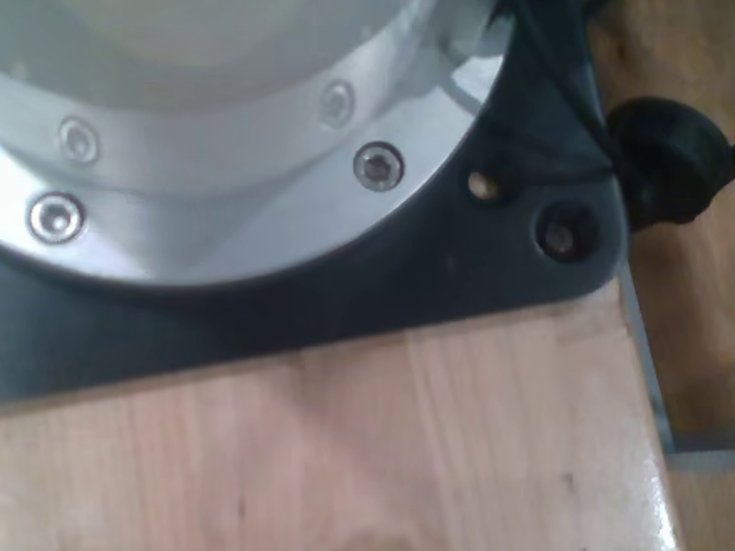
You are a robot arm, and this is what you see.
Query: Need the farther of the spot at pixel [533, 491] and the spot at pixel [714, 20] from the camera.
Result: spot at pixel [714, 20]
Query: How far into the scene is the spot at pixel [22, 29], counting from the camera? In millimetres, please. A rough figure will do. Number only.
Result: 87
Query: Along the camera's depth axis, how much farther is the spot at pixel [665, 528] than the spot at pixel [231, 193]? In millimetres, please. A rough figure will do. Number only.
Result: 54
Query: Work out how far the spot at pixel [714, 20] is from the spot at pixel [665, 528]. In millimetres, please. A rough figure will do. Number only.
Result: 1031
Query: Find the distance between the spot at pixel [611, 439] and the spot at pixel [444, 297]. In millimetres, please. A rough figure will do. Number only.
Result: 42
